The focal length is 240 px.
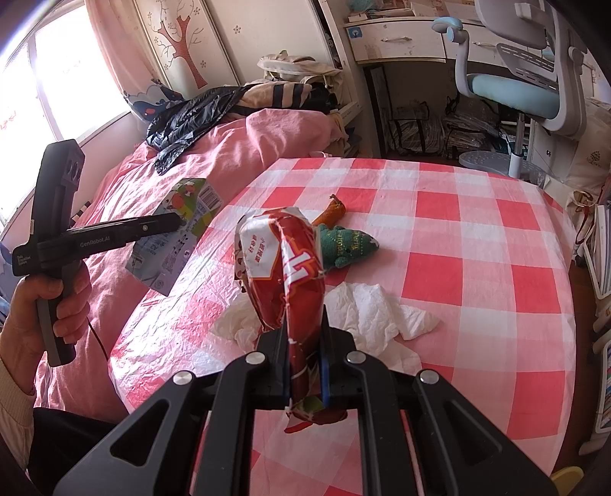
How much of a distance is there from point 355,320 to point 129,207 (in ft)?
1.866

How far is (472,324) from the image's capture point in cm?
15.0

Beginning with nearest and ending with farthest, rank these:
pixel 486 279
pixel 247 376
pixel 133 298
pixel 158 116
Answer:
pixel 247 376, pixel 486 279, pixel 133 298, pixel 158 116

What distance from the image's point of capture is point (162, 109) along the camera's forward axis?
95.1cm

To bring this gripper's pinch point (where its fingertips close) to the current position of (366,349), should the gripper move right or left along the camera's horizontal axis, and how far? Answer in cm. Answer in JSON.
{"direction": "right", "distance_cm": 4.4}

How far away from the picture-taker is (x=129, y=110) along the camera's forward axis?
967 mm

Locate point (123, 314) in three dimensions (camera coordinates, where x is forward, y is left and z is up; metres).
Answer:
(0.271, 0.277, -0.088)

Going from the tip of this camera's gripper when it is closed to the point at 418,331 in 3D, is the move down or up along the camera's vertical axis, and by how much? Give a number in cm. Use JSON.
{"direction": "down", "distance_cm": 2.2}

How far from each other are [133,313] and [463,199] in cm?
48.0

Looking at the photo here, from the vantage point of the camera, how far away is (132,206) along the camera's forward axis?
44.8 centimetres

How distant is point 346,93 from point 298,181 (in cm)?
76.4

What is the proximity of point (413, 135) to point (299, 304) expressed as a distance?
4.438ft

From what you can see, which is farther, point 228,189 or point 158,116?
point 158,116

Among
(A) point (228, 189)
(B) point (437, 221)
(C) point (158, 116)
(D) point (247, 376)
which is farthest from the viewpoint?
(C) point (158, 116)

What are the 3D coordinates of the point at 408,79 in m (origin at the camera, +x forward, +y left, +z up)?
(1.053, -0.641, 1.103)

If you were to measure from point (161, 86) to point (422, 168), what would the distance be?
5.133 ft

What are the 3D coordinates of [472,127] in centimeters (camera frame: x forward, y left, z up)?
(89.2, -91.2, 70.5)

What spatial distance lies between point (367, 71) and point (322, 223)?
1.092 meters

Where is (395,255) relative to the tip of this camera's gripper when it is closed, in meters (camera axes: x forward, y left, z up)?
(0.095, -0.089, 0.037)

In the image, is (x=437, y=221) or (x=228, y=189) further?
(x=228, y=189)

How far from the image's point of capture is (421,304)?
0.591ft

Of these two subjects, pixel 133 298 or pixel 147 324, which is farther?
pixel 133 298

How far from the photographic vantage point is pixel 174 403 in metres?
0.049

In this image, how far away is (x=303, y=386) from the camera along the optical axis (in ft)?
0.261

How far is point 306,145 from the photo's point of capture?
1.745ft

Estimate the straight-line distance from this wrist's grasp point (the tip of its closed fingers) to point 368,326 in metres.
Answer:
0.066

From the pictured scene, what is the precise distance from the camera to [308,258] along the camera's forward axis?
0.282 ft
